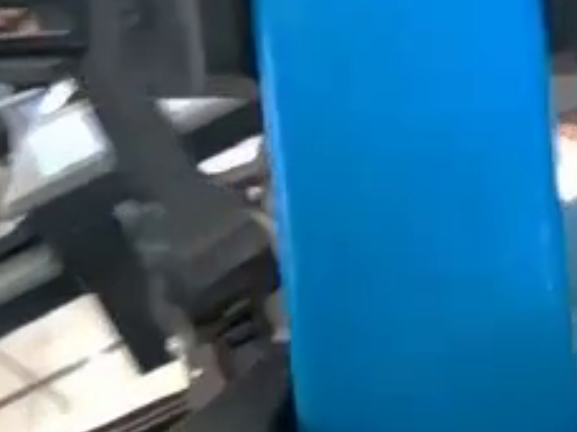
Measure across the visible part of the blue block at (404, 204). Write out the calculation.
True size ≈ 3.0 cm
Edges: (277, 217), (554, 189)
Apparent size = √((554 - 277)² + (217 - 189)²) = 278 px
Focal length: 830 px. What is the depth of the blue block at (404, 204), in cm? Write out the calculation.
Depth = focal length × true size / apparent size = 830 × 3.0 / 278 = 9.0 cm
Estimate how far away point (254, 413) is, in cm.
8.5
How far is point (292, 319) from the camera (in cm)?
8.8
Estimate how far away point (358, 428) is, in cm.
8.8
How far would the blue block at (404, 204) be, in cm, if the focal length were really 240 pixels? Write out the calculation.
Depth = focal length × true size / apparent size = 240 × 3.0 / 278 = 2.6 cm
